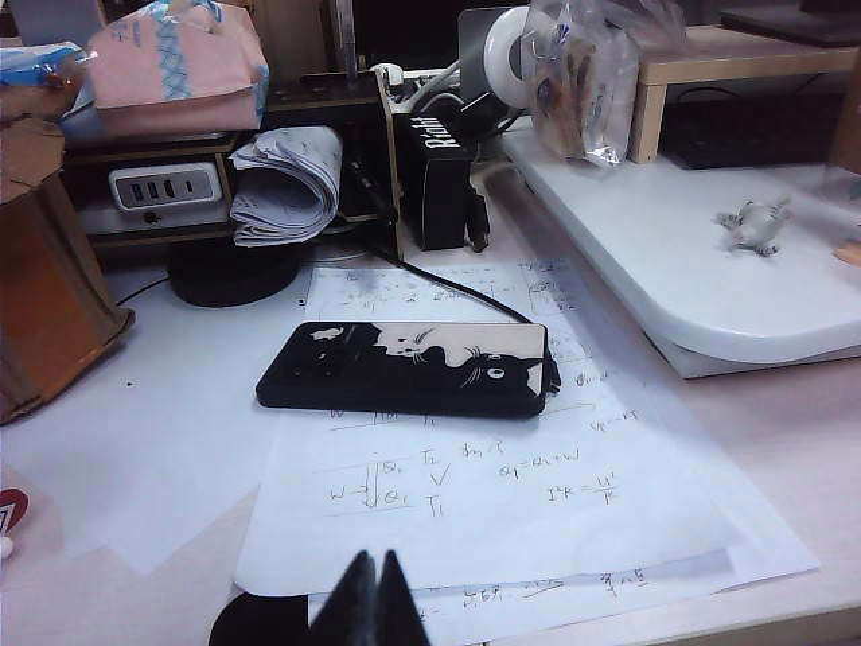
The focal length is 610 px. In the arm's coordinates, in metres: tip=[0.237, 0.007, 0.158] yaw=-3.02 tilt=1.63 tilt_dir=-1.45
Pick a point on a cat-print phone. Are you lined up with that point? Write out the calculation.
Cat-print phone: at (405, 368)
Where the gripper would land if lowered straight down: below the picture
Gap right in the picture ≈ -0.021 m
Gap up in the picture ≈ 0.234 m
Picture right, in the arm's axes = (cos(yaw), sin(yaw)) = (cos(-3.02), sin(-3.02)) = (-0.993, -0.121)
Picture up, in the arm's axes = (-sin(yaw), cos(yaw)) = (0.121, -0.993)
Move = gap right × picture right + gap up × picture up = -0.021 × (-0.993, -0.121) + 0.234 × (0.121, -0.993) = (0.049, -0.230) m
Goal = tip + move = (0.237, 0.007) + (0.049, -0.230) = (0.286, -0.223) m
Length of the move = √(0.049² + (-0.230)²) = 0.235 m
Lined up (within 0.02 m)? 0.235 ≥ 0.02, so no
